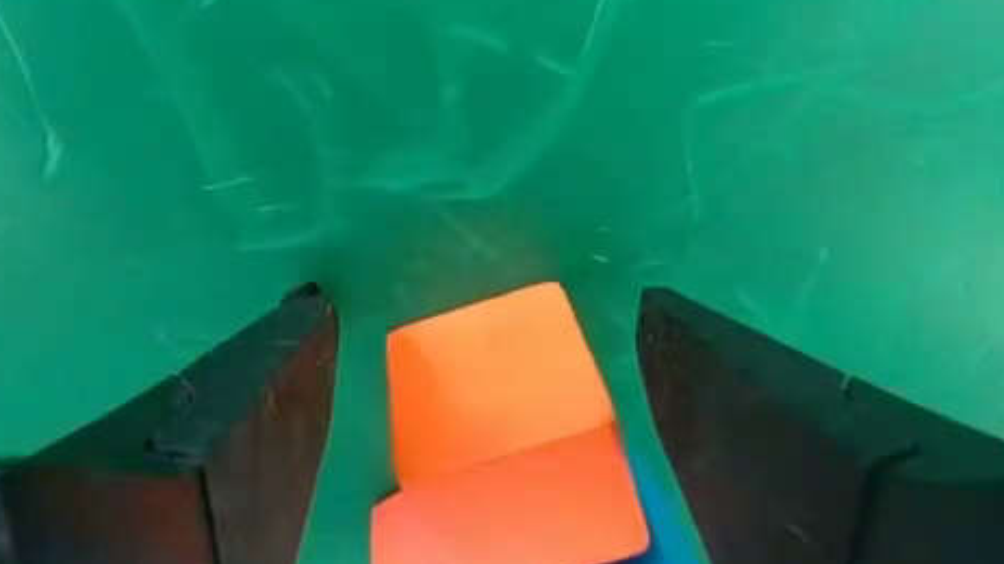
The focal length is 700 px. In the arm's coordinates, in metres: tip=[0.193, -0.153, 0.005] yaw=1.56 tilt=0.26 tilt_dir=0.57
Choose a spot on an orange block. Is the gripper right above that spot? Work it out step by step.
Orange block: at (486, 380)
Where the gripper would land: (491, 315)
Gap right in the image ≈ -0.003 m
Gap up in the image ≈ -0.002 m
Image right, in the arm's axes = (cos(yaw), sin(yaw)) = (cos(1.56), sin(1.56)) = (0.011, 1.000)
Image up, in the arm's axes = (-sin(yaw), cos(yaw)) = (-1.000, 0.011)
Move = gap right × image right + gap up × image up = -0.003 × (0.011, 1.000) + (-0.002) × (-1.000, 0.011) = (0.002, -0.003) m
New position = tip + move = (0.193, -0.153) + (0.002, -0.003) = (0.195, -0.156) m
Length of the move = √(0.002² + (-0.003)²) = 0.004 m
Lined up (within 0.02 m)? 0.004 < 0.02, so yes
